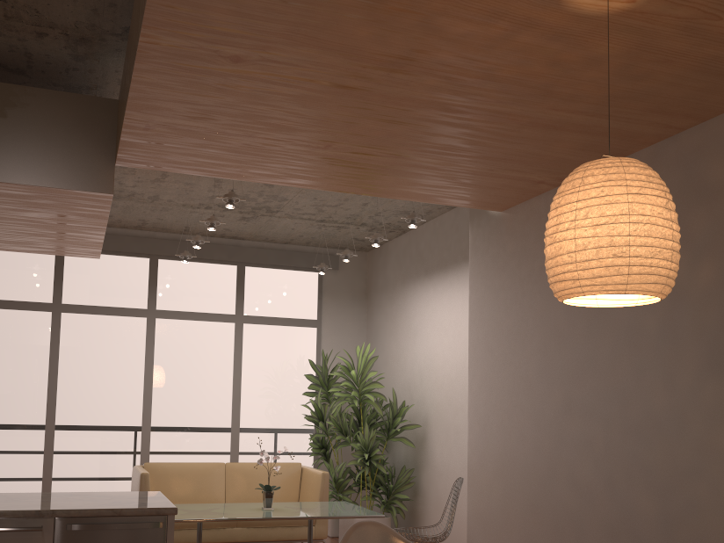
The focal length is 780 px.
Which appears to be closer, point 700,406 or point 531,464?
point 700,406

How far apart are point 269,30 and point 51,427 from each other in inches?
260

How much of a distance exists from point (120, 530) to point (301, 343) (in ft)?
19.1

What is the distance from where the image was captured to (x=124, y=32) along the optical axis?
4.29m

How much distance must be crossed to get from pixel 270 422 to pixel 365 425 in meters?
1.76

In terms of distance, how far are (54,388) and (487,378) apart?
16.9 feet

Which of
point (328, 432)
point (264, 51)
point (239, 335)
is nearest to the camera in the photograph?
point (264, 51)

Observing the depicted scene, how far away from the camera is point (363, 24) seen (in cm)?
291

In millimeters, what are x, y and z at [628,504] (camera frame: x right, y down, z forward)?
(1383, 1210, 3975)

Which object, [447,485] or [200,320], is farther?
[200,320]

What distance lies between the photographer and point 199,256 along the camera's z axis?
907 centimetres

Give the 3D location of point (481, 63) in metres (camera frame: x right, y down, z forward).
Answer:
(0.48, -0.83, 3.21)

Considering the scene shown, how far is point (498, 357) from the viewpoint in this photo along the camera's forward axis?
210 inches

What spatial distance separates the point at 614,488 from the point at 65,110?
3730 millimetres

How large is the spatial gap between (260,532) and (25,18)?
4.79 m

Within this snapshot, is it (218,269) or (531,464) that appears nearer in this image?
(531,464)

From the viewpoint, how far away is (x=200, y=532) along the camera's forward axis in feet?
19.7

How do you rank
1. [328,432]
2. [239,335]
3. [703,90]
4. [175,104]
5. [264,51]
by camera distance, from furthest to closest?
[239,335]
[328,432]
[175,104]
[703,90]
[264,51]

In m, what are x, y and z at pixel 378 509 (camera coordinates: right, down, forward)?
(0.19, 2.78, 8.89)

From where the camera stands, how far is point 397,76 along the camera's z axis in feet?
11.0

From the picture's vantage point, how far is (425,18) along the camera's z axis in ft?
9.38

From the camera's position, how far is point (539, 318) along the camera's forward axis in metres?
4.91

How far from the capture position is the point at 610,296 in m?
2.67
